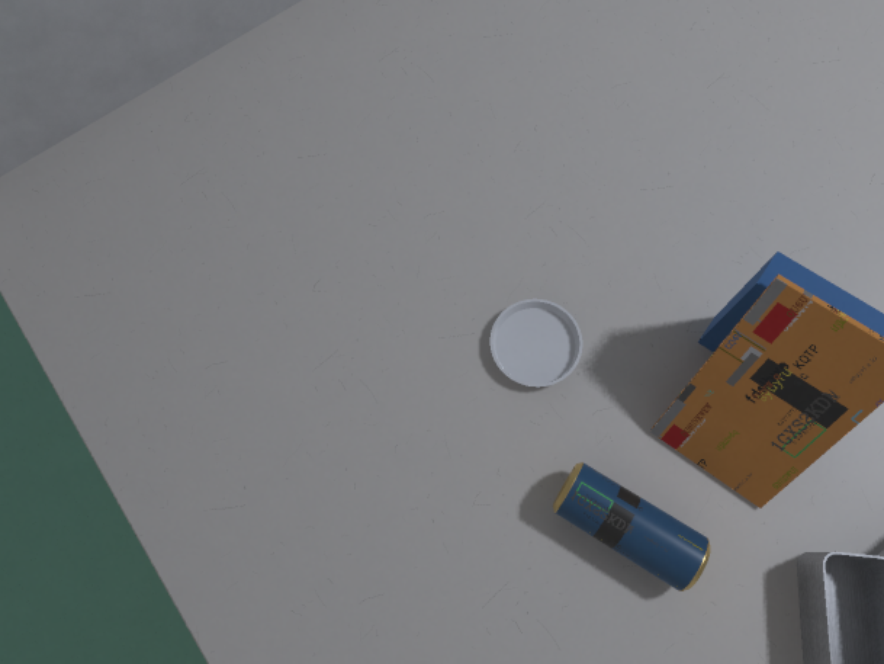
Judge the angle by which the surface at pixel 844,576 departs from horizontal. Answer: 0 degrees
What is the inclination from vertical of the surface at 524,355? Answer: 90 degrees
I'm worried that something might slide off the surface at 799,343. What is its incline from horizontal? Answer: 57 degrees
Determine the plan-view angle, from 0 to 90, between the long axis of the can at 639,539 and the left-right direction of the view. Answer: 33 degrees
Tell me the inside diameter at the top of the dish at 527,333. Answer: 88 mm
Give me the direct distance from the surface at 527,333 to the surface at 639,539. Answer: 228 mm
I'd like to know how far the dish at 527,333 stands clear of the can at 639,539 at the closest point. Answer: 82 mm
